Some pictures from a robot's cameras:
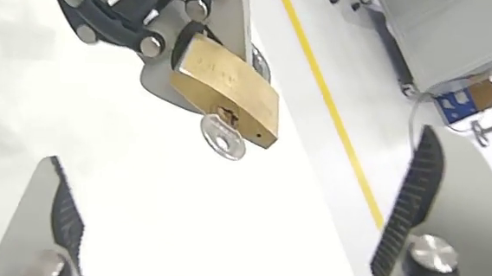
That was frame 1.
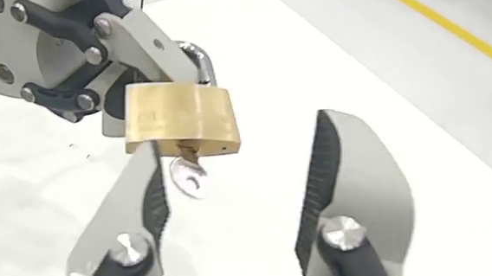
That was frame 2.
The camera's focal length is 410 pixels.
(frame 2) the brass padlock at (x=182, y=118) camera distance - 174 millimeters
